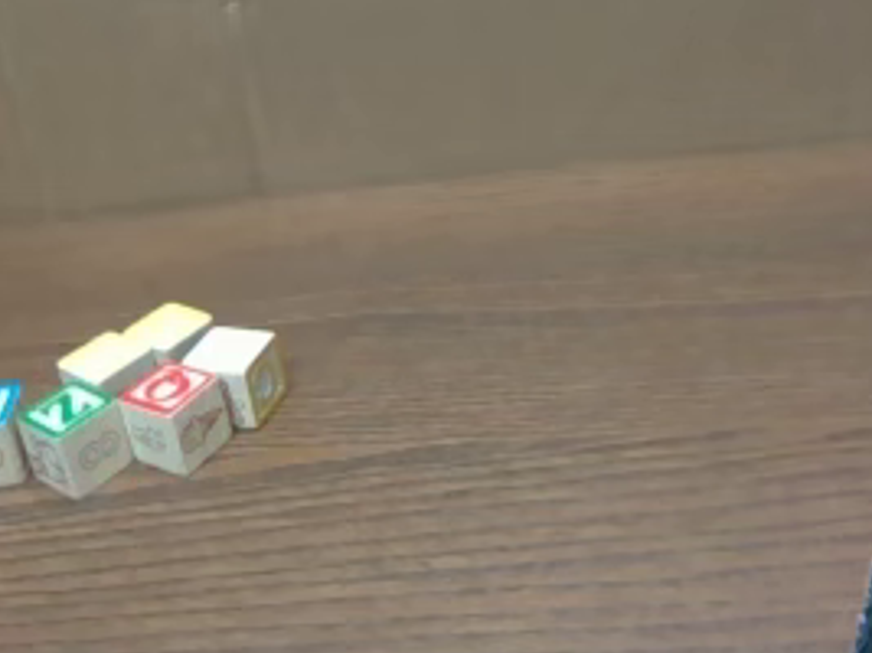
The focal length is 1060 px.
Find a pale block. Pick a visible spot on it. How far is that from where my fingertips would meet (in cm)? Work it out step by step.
Where the fingertips would meet: pixel (334, 620), depth ~ 9.5 cm
Pale block: pixel (240, 350), depth ~ 43.7 cm
Forward = object depth - fingertip depth = 43.7 - 9.5 = 34.2 cm
Right of the fingertips ~ -4.0 cm
Down from the fingertips ~ 1.4 cm
Total distance = sqrt(forward**2 + right**2 + down**2) = sqrt(34.2**2 + (-4.0)**2 + 1.4**2) = 34.5 cm
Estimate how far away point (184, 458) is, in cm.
41.4
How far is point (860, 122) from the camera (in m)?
0.582
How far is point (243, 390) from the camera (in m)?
0.428
